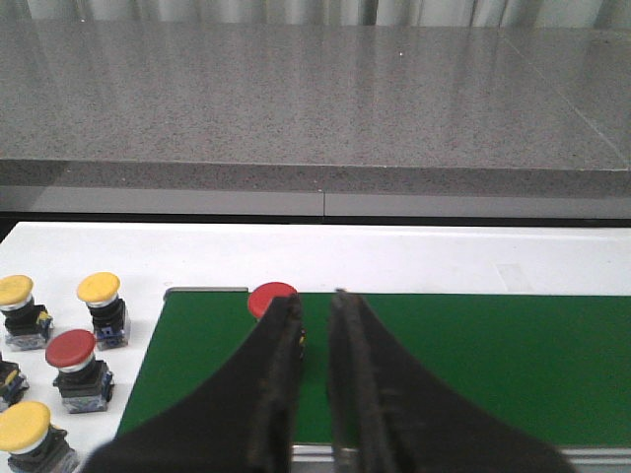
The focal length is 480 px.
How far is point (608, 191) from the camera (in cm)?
61.9
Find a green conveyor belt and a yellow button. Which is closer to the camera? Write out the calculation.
Green conveyor belt: pixel (542, 362), depth: about 39.9 cm
Yellow button: pixel (100, 286), depth: about 45.5 cm
Compare the depths: 39.9 < 45.5
Closer: green conveyor belt
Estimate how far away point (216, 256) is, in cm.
60.2
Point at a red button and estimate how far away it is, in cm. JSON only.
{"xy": [69, 349], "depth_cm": 39.6}
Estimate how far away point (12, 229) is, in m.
0.675
